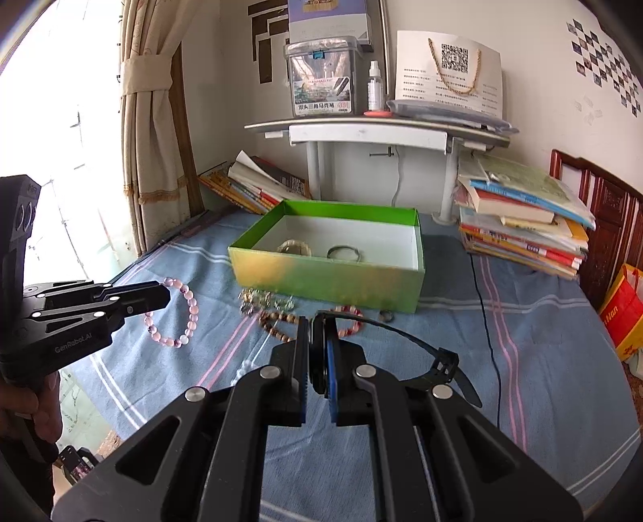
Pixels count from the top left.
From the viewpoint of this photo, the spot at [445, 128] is 11.2 inches away.
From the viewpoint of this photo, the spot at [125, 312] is 4.9 inches away.
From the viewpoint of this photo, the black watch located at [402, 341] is 11.0 inches away.
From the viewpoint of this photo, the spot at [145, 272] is 17.2 inches away.
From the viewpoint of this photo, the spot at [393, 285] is 11.8 inches away.
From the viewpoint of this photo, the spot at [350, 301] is 13.1 inches away.
